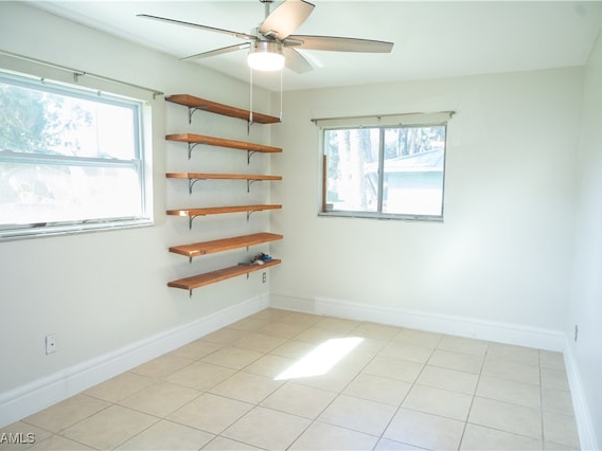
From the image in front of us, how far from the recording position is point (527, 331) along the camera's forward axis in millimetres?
3797

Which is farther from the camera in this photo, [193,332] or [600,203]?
[193,332]

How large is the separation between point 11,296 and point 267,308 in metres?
2.78

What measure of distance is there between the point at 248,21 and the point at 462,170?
7.52ft

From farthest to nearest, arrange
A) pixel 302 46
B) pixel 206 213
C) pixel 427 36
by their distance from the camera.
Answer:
pixel 206 213, pixel 427 36, pixel 302 46

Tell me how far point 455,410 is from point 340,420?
2.38ft

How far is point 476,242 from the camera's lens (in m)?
3.93

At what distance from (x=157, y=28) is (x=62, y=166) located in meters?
1.07

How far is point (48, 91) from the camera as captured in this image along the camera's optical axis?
2.66 meters

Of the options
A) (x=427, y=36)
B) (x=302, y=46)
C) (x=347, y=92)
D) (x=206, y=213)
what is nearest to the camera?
(x=302, y=46)

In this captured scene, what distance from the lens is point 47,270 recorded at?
263 centimetres

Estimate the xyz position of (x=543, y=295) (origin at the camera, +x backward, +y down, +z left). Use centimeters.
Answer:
(-373, 60, -205)

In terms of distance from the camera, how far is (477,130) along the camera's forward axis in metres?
3.86

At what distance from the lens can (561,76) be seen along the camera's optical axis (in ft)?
11.6

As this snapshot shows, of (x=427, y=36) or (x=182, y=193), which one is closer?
(x=427, y=36)

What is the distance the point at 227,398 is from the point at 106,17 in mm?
2475

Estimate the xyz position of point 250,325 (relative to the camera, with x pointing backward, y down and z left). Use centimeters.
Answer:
(-429, 97, 49)

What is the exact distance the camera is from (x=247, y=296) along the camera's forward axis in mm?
4605

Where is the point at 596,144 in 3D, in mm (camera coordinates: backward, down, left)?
(-2670, -492, -1789)

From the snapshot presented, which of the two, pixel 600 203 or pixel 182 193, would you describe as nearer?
pixel 600 203

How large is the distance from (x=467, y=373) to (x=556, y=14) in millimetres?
2421

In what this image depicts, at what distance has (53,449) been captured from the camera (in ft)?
7.33

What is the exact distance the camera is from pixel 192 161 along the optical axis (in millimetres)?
3738
